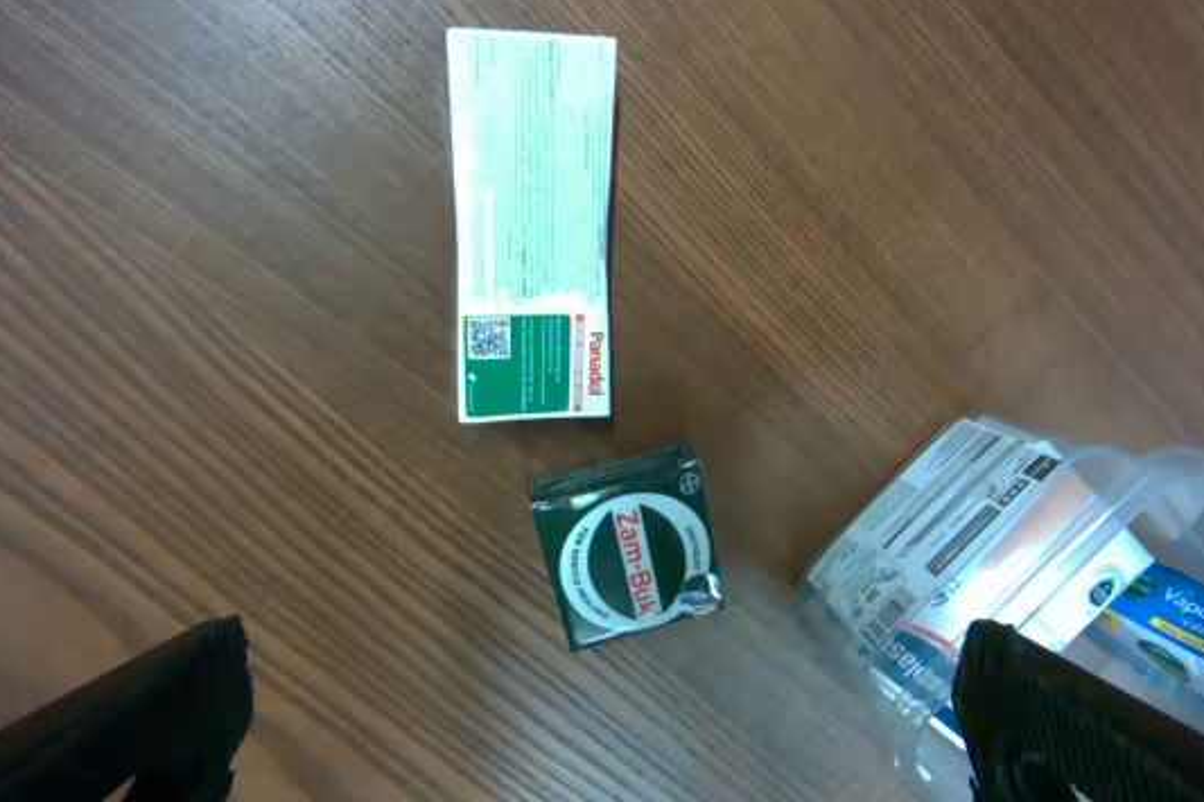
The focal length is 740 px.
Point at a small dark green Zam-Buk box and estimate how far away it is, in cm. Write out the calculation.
Position in the image: (622, 518)
Opposite edges: (610, 461), (651, 626)
Span in pixels = √((651 − 610)² + (626 − 461)²) = 170 px
Actual span ≈ 6.4 cm
Depth = focal length × actual span / span in pixels = 740 × 6.4 / 170 = 27.9 cm
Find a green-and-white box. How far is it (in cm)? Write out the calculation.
Position in the image: (531, 80)
Opposite edges: (457, 225), (606, 225)
Span in pixels = 606 − 457 = 149 px
Actual span ≈ 4.6 cm
Depth = focal length × actual span / span in pixels = 740 × 4.6 / 149 = 22.8 cm
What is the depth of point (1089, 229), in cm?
29.6
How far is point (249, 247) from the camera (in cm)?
24.2
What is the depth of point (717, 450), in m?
0.29
